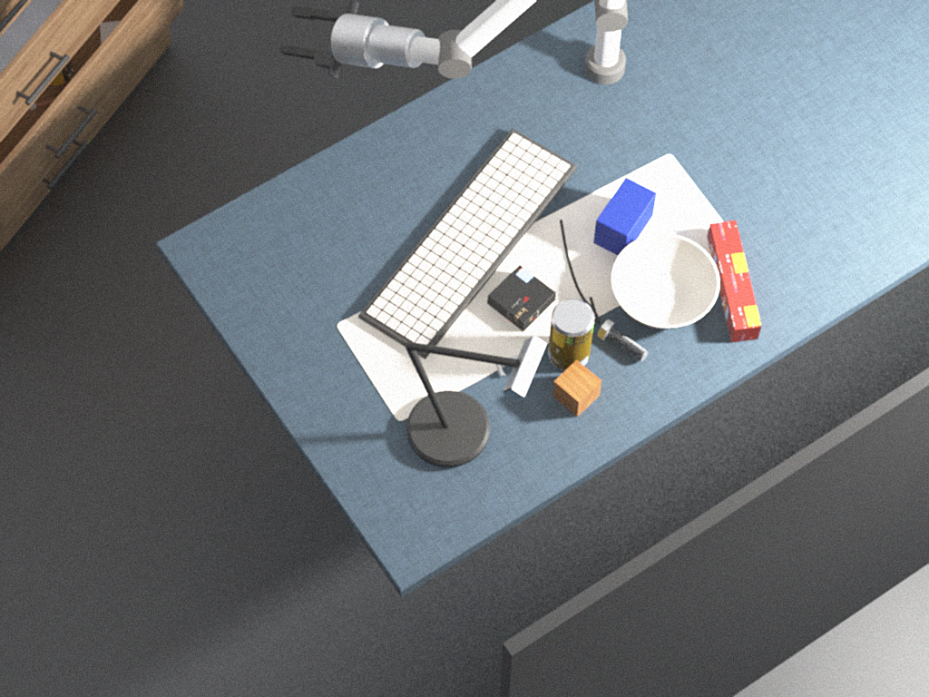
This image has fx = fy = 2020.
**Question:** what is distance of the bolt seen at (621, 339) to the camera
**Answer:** 3.18 m

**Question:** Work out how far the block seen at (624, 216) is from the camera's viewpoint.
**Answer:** 3.23 m

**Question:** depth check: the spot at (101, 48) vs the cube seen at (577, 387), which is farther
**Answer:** the spot at (101, 48)

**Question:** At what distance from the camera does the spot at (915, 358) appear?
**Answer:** 3.87 m

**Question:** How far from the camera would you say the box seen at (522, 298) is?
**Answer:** 3.20 m

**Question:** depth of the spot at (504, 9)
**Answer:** 3.13 m

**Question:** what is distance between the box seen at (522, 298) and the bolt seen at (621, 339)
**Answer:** 0.17 m

